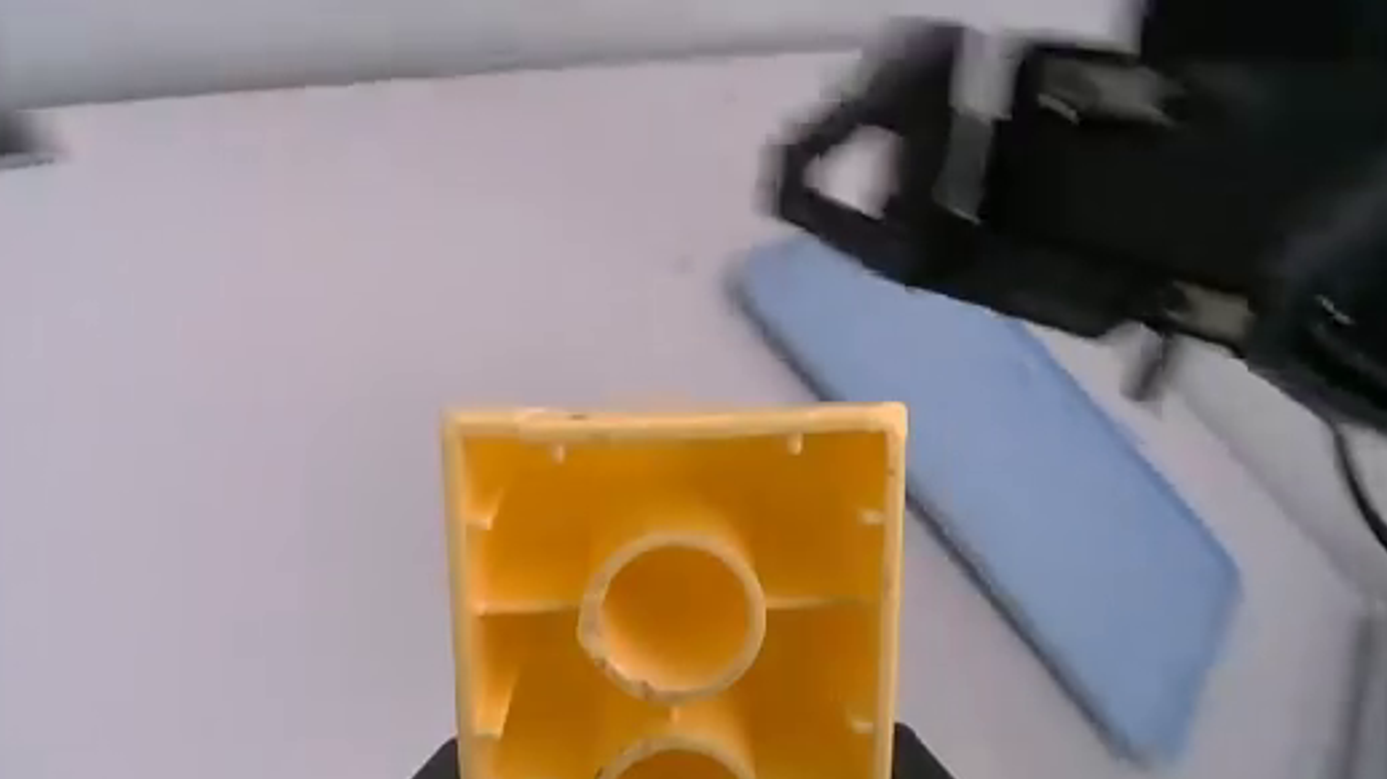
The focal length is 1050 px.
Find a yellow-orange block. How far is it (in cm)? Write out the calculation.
Pixel: (676, 708)
Edges: (457, 711), (896, 704)
Size in the image = sqrt((896 - 457)^2 + (711 - 704)^2) = 439 px
Actual size: about 3.3 cm
Depth = focal length * actual size / size in the image = 1050 * 3.3 / 439 = 7.9 cm
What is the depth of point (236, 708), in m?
0.337
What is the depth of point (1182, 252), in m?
0.228
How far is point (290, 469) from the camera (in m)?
0.400
